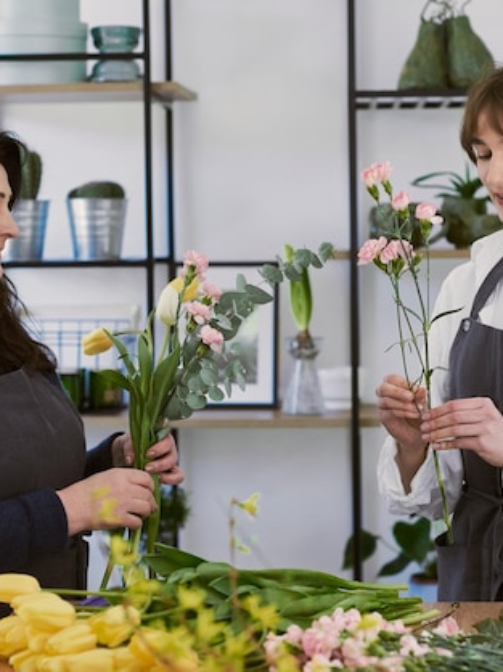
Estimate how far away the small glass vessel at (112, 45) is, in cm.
406.2
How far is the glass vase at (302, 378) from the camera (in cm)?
415.2
